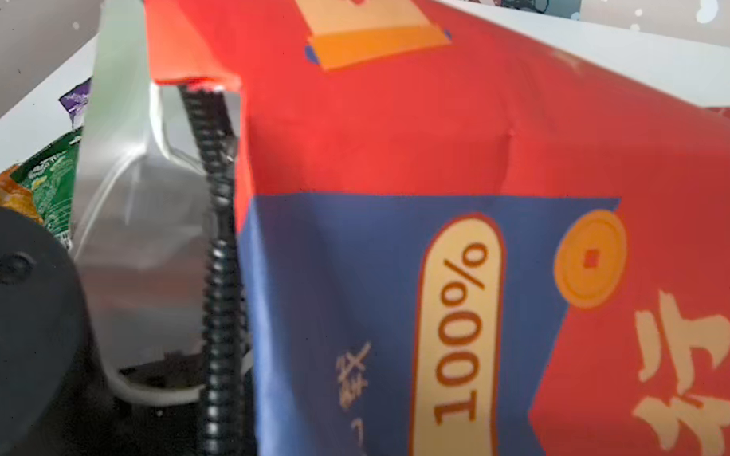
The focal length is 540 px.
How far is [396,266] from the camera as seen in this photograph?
0.325 feet

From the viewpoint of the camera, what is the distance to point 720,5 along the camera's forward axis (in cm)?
47.6

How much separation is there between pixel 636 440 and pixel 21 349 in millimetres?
128

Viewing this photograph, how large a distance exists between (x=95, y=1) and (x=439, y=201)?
853 mm

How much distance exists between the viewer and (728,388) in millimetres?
137

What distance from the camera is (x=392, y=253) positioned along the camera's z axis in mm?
98

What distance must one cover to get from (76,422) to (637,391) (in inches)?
4.77

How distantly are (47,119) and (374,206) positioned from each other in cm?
67.5

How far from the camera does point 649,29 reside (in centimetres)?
52.4

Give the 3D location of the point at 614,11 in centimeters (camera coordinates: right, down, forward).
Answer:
(25.5, -20.8, 53.1)

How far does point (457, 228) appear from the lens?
0.345ft

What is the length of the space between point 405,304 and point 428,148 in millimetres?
27

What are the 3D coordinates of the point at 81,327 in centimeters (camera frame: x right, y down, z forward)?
(-5.5, 1.8, 10.6)

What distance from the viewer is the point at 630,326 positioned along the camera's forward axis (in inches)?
4.99

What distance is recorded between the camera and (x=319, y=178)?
3.53 inches

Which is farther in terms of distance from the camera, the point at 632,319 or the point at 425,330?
the point at 632,319

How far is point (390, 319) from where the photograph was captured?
0.324 ft

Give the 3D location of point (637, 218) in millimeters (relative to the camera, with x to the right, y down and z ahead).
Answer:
(65, -2, 128)

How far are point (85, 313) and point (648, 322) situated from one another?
125 mm
